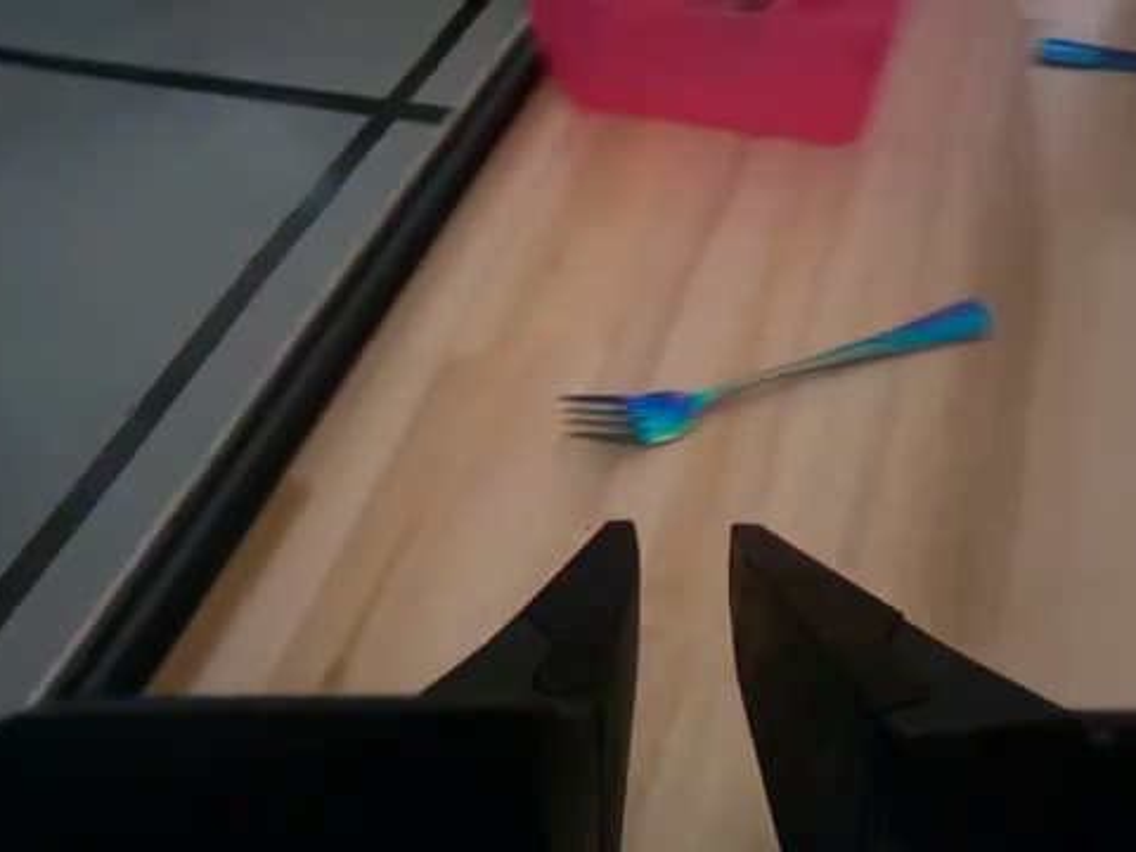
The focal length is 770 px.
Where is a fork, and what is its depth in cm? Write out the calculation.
Position in the image: (652, 417)
Edges: (570, 430), (987, 331)
Apparent span = √((987 − 570)² + (430 − 331)²) = 429 px
True span ≈ 17.3 cm
Depth = focal length × true span / apparent span = 770 × 17.3 / 429 = 31.1 cm
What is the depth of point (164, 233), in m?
1.766
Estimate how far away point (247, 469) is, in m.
0.300
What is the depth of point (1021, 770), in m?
0.044
